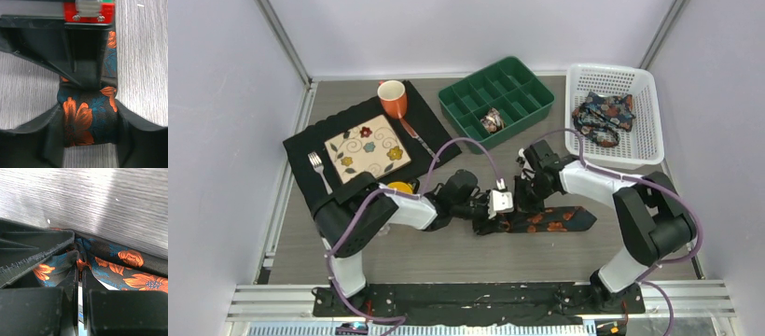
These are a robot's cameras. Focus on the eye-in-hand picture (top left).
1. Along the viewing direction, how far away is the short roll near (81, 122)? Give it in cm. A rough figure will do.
11 centimeters
